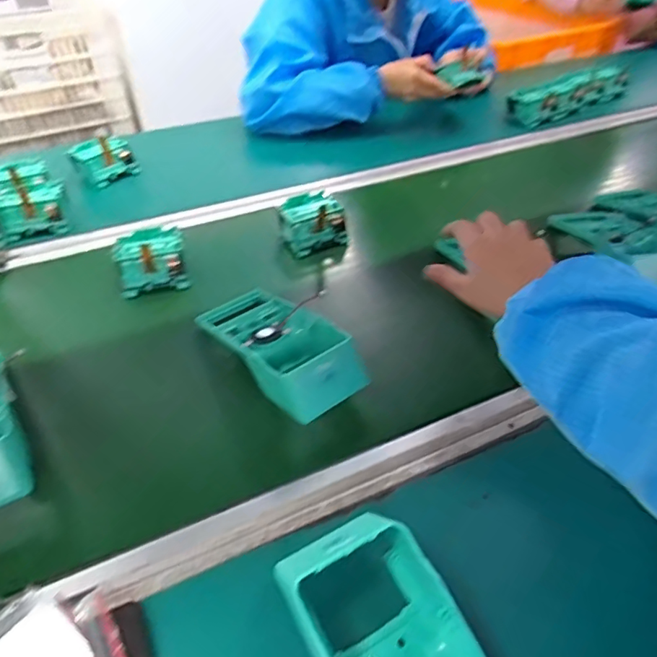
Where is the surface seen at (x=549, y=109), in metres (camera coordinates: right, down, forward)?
(0.371, -0.368, 0.891)

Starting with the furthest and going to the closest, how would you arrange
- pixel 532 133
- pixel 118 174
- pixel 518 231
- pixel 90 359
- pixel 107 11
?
pixel 107 11, pixel 532 133, pixel 118 174, pixel 90 359, pixel 518 231

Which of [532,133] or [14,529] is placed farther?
[532,133]

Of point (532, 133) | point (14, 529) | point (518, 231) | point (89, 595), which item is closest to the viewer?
point (89, 595)

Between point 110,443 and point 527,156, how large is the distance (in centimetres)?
76.0

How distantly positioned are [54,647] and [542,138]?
0.928m

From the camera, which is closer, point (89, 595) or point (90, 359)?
point (89, 595)

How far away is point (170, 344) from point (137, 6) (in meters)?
1.074

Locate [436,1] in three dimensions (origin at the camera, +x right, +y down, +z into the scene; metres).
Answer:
(0.204, -0.618, 1.005)

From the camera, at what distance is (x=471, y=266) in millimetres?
456

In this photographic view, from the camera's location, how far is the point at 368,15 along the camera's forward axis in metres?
0.966

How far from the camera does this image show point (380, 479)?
0.422m

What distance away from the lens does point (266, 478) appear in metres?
0.449

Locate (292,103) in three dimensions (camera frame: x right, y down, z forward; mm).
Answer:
(-59, -370, 873)

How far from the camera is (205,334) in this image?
1.784 feet

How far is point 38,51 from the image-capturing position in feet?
4.304

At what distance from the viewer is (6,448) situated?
0.399 m

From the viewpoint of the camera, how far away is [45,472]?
44.0 centimetres

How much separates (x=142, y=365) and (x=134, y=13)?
111.4 centimetres

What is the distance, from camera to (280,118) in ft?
2.920

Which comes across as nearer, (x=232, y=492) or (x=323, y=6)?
(x=232, y=492)

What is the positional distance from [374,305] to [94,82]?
45.23 inches

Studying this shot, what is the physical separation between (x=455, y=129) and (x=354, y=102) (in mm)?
207
